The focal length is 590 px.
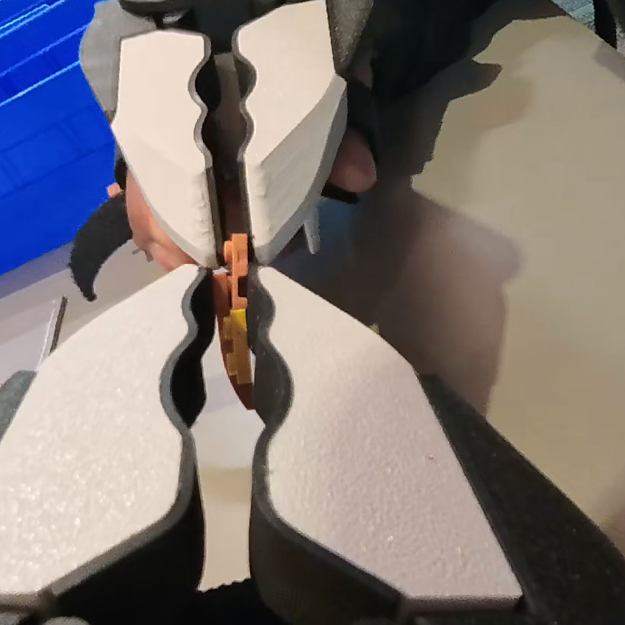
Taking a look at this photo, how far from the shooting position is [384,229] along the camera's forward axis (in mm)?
291

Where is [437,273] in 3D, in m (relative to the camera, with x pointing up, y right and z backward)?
(0.017, 0.048, -0.259)

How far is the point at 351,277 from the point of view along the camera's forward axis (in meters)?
0.27

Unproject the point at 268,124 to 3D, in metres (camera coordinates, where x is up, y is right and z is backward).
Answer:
(0.047, -0.013, -0.146)

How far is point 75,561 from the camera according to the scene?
0.203ft

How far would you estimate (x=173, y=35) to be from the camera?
0.18 meters

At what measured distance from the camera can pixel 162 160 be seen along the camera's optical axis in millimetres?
143

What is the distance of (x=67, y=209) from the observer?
0.38 metres

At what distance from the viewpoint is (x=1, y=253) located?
0.39 metres

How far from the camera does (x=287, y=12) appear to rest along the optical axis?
179 millimetres

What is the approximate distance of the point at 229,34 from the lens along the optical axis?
196mm
